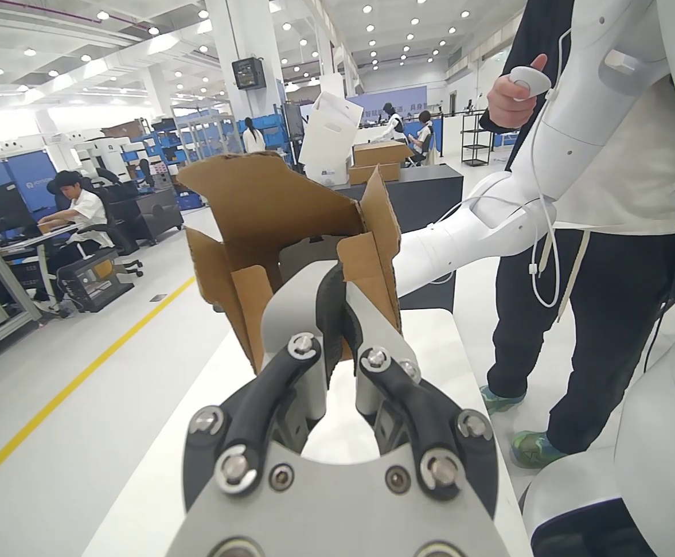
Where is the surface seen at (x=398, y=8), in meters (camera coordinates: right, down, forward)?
(1.386, -6.184, 6.061)

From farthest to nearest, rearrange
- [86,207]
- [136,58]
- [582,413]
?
1. [136,58]
2. [86,207]
3. [582,413]

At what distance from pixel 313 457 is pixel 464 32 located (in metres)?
8.871

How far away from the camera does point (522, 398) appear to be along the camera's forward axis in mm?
1116

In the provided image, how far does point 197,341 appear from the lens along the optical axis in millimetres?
1830

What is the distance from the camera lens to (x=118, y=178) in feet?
12.113

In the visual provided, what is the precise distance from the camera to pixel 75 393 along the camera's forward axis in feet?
4.991

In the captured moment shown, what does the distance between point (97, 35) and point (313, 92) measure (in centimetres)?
487.9

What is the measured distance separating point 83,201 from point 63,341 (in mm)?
1358

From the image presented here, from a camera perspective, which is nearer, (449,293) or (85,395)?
(449,293)

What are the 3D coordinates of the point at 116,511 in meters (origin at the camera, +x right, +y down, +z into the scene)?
(-0.344, 0.361, 0.380)

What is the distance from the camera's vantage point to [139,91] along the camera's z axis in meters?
6.121

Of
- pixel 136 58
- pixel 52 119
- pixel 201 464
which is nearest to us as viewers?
pixel 201 464

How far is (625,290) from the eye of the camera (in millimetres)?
564

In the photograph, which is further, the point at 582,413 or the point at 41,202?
the point at 41,202

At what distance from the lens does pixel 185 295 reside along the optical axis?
241.5cm

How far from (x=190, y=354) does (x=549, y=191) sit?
192.6cm

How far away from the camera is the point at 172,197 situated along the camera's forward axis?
171.02 inches

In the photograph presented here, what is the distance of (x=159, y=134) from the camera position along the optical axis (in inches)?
242.35

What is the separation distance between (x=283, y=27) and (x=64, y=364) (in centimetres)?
807.4

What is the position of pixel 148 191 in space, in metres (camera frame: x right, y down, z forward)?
(-2.963, -1.370, 4.250)

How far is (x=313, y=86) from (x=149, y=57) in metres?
3.792
